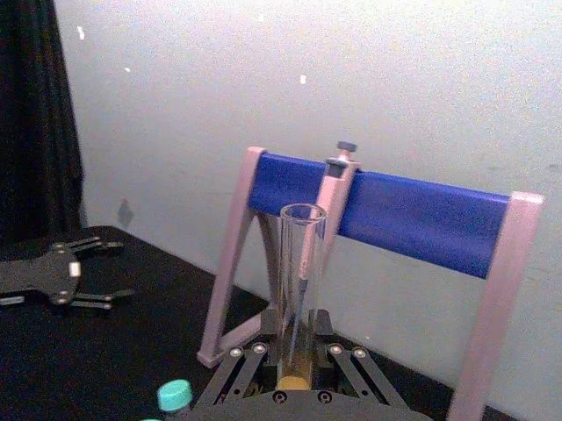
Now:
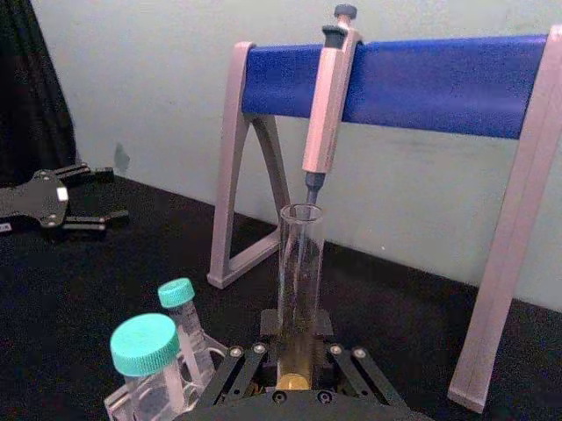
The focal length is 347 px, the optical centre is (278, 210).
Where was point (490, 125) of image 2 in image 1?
[463, 261]
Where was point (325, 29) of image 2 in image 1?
[329, 162]
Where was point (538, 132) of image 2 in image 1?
[502, 275]
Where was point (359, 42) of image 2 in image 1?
[357, 170]
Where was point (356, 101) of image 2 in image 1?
[351, 218]
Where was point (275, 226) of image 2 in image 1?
[267, 302]
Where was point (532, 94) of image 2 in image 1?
[497, 242]
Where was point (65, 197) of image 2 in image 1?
[77, 273]
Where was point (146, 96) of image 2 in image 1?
[158, 164]
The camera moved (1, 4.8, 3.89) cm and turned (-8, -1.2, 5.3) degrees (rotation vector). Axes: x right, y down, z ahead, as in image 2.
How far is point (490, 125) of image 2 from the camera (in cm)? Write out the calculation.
Match in image 1: (463, 261)
Lens distortion: small
Without the rotation = (463, 261) rotated by (8, 1.2, -5.3) degrees = (473, 195)
Shift in y = 195 - 125 = 70 px
Pixels from centre = 195 - 210 = -15 px
Depth = (focal length * move down - pixels from centre * move ahead) / shift = (347 * 4.8 - (-15) * 3.89) / 70 = (1665.6 - (-58.35)) / 70 = 1723.95 / 70 = 24.6 cm
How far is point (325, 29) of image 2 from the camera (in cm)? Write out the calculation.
Match in image 1: (329, 162)
Lens distortion: small
Without the rotation = (329, 162) rotated by (8, 1.2, -5.3) degrees = (331, 106)
Shift in y = 106 - 29 = 77 px
Pixels from centre = 106 - 210 = -104 px
Depth = (focal length * move down - pixels from centre * move ahead) / shift = (347 * 4.8 - (-104) * 3.89) / 77 = (1665.6 - (-404.56)) / 77 = 2070.16 / 77 = 26.9 cm
